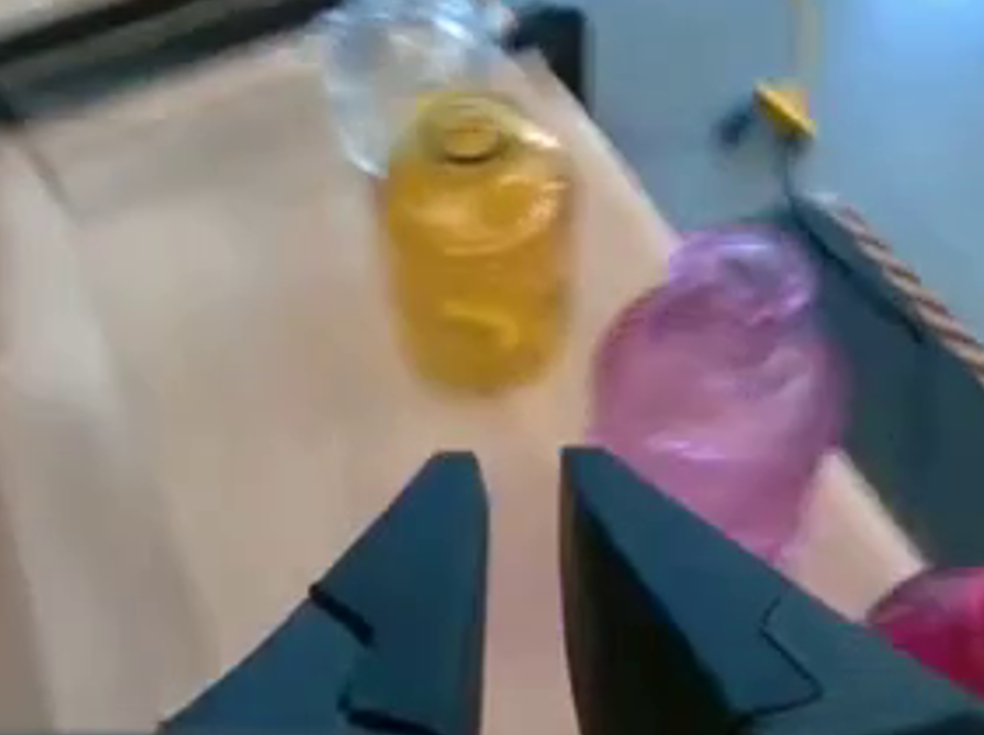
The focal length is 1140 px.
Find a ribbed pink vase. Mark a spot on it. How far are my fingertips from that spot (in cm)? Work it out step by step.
Where the fingertips would meet: pixel (523, 496), depth ≈ 10.9 cm
Ribbed pink vase: pixel (719, 383), depth ≈ 26.1 cm
Forward = object depth − fingertip depth = 26.1 − 10.9 = 15.2 cm
Right of the fingertips ≈ 6.0 cm
Down from the fingertips ≈ 0.0 cm
Straight-line distance = √(forward² + right² + down²) = √(15.2² + 6.0² + 0.0²) = 16.3 cm
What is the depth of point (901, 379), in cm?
148.1
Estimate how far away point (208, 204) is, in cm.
45.2
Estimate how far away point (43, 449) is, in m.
0.563
